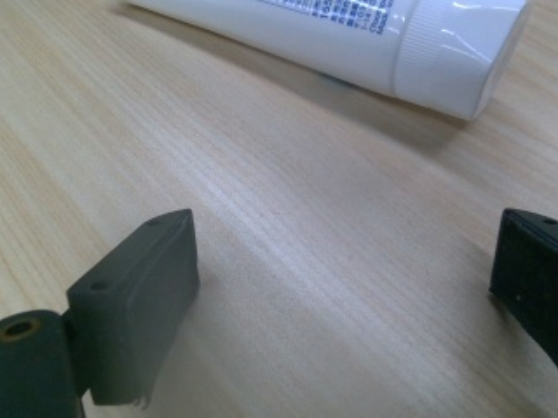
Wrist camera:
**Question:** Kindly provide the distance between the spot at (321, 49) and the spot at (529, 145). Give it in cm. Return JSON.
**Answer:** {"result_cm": 7.7}

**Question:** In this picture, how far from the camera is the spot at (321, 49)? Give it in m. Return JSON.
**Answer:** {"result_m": 0.127}

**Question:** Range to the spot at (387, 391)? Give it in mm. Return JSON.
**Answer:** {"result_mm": 91}

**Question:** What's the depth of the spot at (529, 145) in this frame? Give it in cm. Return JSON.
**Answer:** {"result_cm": 12.1}

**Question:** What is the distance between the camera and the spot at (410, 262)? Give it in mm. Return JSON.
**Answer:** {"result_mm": 105}

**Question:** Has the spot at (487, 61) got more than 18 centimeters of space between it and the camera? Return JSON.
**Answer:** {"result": false}

